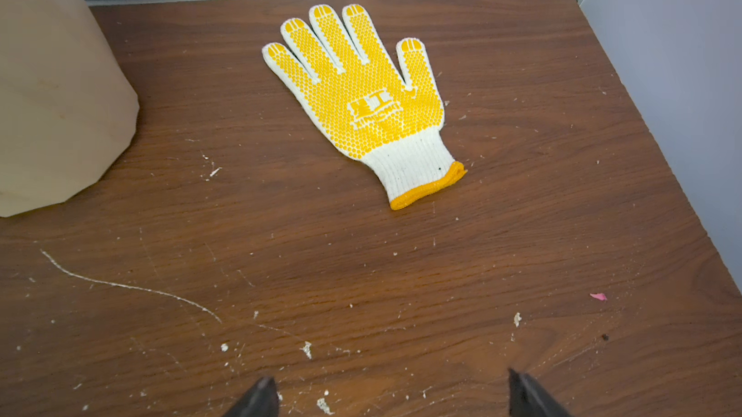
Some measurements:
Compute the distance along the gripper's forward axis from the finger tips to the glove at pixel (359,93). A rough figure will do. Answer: The fingertips would draw even with the glove at pixel (359,93) after a forward move of 25 cm.
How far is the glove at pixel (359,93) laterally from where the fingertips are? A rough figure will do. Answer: The side offset from the fingertips to the glove at pixel (359,93) works out to 3 cm left.
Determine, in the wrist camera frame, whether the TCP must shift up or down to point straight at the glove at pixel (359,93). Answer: Going by the hand-eye camera, the hand must shift toward the glove at pixel (359,93) up.
